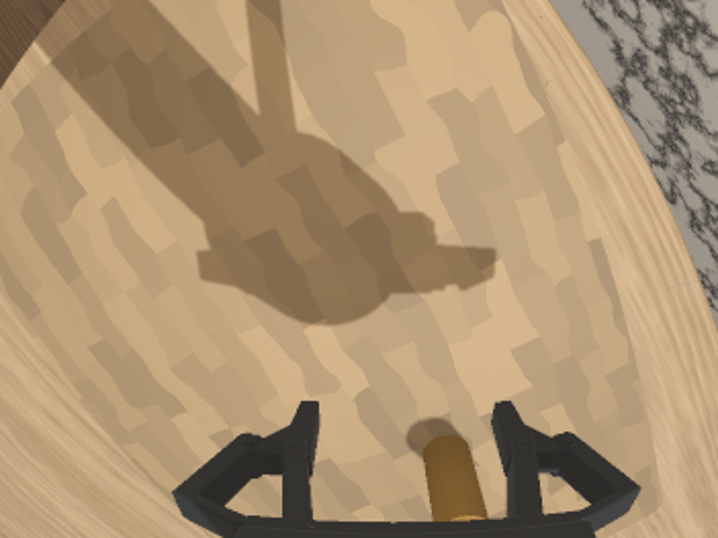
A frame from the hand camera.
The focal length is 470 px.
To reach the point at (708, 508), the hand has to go right.
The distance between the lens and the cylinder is 23 cm.
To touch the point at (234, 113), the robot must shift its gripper 8 cm to the left, 10 cm up and 9 cm forward.
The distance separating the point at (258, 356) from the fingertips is 11 cm.
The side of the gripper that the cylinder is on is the right.
